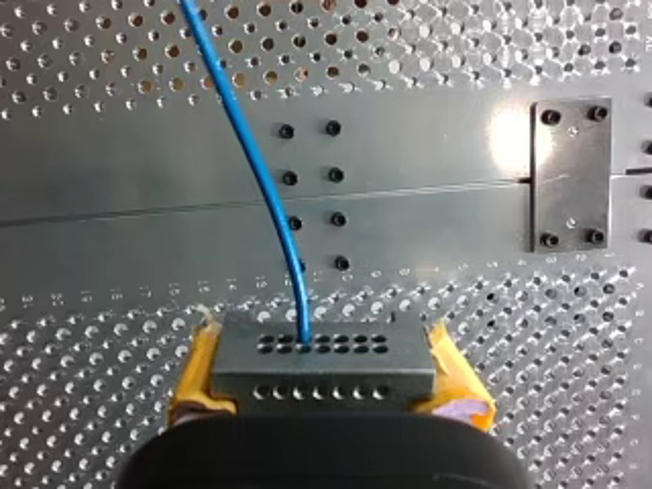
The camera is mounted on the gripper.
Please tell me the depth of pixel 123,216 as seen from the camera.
40.7 cm.
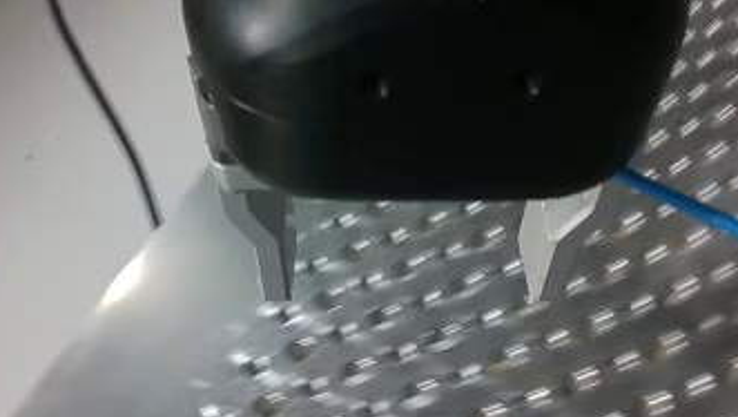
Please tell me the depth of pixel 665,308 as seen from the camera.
20.5 cm.
